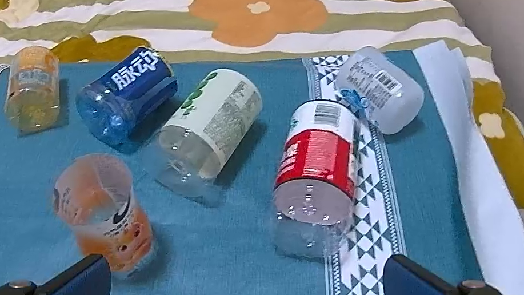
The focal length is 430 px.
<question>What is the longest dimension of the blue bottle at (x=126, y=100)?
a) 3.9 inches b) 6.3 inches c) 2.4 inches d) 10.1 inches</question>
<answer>a) 3.9 inches</answer>
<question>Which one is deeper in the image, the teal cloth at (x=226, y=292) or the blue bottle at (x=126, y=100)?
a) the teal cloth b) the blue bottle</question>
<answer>b) the blue bottle</answer>
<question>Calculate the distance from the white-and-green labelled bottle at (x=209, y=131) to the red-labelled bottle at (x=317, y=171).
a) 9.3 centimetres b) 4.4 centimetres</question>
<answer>a) 9.3 centimetres</answer>
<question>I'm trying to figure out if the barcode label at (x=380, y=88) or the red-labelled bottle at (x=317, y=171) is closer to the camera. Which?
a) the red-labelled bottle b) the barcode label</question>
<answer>a) the red-labelled bottle</answer>
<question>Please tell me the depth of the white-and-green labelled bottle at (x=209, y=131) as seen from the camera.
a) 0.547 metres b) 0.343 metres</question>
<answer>b) 0.343 metres</answer>
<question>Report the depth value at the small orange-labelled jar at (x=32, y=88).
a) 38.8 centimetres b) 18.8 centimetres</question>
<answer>a) 38.8 centimetres</answer>
